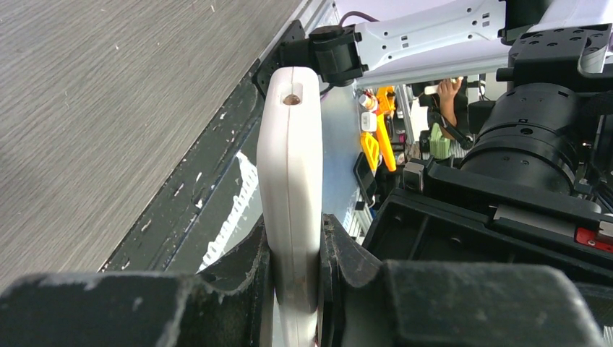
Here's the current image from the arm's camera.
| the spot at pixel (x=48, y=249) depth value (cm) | 25.5 |
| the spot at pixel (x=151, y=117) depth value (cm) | 33.7 |
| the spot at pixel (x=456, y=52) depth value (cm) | 75.7 |
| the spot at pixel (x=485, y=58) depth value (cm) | 73.5 |
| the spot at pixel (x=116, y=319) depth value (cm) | 3.0 |
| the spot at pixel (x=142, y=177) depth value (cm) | 32.9 |
